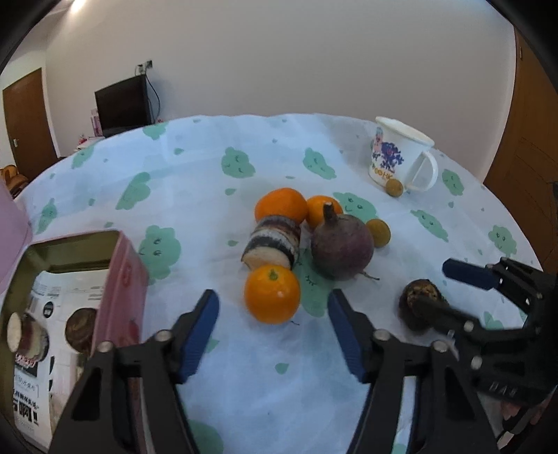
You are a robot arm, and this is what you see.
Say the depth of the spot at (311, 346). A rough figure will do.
about 13 centimetres

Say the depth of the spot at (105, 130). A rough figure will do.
about 136 centimetres

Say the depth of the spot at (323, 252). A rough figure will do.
about 15 centimetres

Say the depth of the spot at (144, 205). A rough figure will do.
about 22 centimetres

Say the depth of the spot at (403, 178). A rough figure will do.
about 27 centimetres

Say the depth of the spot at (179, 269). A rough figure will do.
about 16 centimetres

